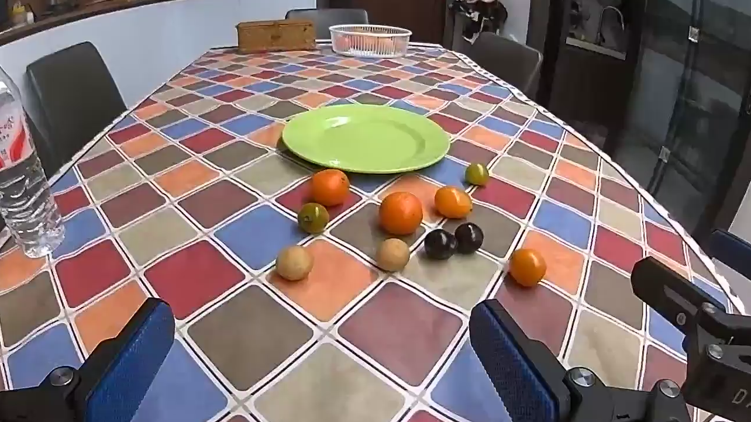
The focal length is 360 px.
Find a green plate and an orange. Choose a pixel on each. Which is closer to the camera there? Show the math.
Green plate: pixel (350, 138), depth ≈ 48.3 cm
Orange: pixel (402, 211), depth ≈ 30.4 cm
Comparison: 30.4 < 48.3
Closer: orange
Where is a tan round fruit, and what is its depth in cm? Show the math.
Pixel: (295, 262)
Edges: (284, 278), (303, 248)
Size in the image = sqrt((303 - 284)^2 + (278 - 248)^2) = 36 px
Real size ≈ 2.7 cm
Depth = focal length * real size / size in the image = 360 * 2.7 / 36 = 27.0 cm
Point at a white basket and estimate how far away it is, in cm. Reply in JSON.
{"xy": [350, 37], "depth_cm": 97.6}
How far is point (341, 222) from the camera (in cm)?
33.6
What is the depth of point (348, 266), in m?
0.286
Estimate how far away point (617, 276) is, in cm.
25.6
